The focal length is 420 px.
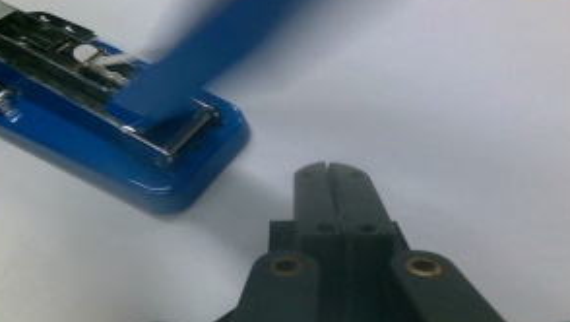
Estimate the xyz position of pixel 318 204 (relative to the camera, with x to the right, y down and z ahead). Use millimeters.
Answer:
(7, 9, 84)

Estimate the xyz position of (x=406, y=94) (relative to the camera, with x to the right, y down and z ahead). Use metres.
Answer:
(0.050, -0.027, 0.174)

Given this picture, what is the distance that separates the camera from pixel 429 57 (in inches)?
7.40

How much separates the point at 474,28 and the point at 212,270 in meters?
0.17

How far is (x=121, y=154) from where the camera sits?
14.3cm

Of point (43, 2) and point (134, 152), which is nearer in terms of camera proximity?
point (134, 152)

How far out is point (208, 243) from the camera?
13.3 cm

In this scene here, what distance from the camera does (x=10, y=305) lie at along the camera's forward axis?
12.3 centimetres

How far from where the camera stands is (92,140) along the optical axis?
14.9 centimetres

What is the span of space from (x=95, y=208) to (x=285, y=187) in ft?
0.21

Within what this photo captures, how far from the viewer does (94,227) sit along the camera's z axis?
13.9 centimetres

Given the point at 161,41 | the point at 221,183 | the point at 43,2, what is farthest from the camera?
the point at 43,2

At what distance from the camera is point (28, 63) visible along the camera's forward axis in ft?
0.52

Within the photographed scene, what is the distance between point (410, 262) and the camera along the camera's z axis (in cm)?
6.9

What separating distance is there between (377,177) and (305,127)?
0.04m

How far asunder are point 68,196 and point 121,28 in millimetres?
105

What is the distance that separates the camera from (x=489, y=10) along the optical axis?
20.9cm

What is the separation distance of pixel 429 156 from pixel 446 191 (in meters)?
0.02

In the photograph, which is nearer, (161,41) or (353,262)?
(353,262)

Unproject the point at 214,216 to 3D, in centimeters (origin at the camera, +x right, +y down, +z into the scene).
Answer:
(-2.3, 1.8, 14.0)

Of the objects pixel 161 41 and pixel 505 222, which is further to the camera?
pixel 161 41

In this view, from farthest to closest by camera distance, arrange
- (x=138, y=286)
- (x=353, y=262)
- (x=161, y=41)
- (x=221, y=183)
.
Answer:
(x=161, y=41)
(x=221, y=183)
(x=138, y=286)
(x=353, y=262)

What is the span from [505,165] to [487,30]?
0.08 meters
